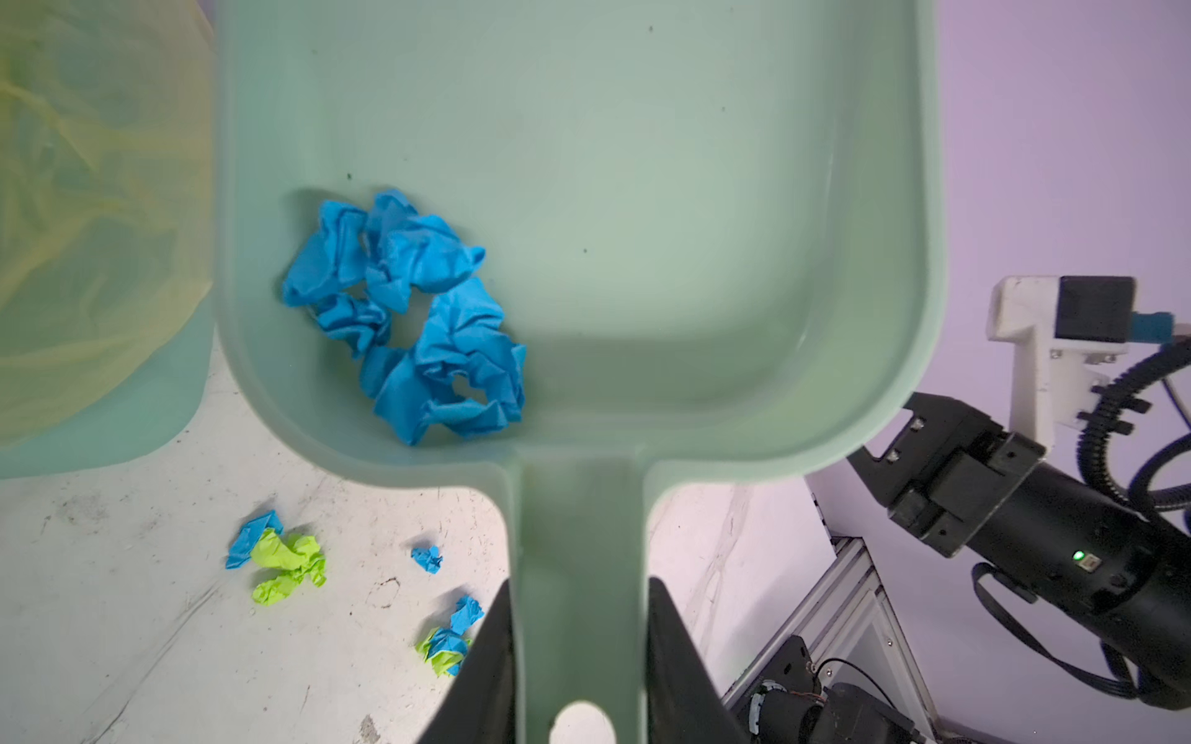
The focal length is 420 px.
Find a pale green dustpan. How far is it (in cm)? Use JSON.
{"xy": [684, 166], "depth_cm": 10.6}
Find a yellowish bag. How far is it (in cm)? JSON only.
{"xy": [105, 66], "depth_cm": 11.0}
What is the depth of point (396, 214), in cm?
10.7
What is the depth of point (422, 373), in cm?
10.6
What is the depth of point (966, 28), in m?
0.437
